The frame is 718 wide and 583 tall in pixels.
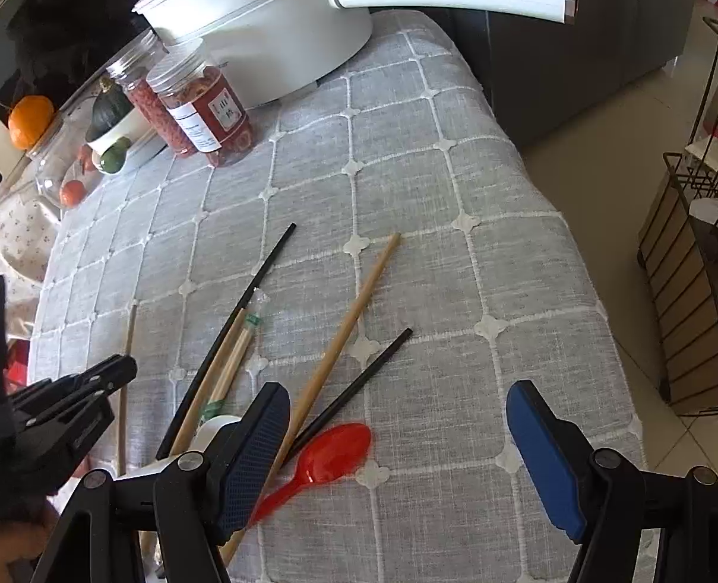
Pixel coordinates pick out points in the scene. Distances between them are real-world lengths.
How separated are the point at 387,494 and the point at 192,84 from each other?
32.4cm

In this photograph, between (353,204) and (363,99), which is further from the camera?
(363,99)

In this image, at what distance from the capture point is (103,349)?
28.1 centimetres

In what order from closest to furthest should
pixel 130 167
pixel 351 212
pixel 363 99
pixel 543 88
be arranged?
pixel 351 212
pixel 363 99
pixel 130 167
pixel 543 88

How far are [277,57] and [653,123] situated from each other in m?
0.758

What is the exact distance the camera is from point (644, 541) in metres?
0.107

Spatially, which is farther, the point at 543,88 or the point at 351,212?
the point at 543,88

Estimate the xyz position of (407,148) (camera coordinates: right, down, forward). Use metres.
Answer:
(0.035, -0.108, 0.258)

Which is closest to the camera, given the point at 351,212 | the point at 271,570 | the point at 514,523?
the point at 514,523

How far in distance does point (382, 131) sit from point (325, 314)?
0.157m

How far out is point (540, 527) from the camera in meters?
0.132

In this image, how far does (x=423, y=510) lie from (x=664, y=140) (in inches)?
31.97

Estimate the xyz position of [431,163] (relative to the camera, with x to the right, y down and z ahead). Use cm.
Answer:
(5.0, -9.1, 24.5)

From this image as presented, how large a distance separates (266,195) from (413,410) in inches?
8.00

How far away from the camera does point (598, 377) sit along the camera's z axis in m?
0.155

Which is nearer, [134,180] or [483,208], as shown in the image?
[483,208]

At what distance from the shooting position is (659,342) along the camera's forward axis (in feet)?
1.289

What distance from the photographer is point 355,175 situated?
0.263m

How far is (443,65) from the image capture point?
29.0 cm

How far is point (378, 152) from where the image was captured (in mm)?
265

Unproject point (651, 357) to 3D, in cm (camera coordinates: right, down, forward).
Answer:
(41.2, 9.6, 39.1)

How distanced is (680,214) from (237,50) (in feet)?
1.586

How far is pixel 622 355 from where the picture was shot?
41.2cm
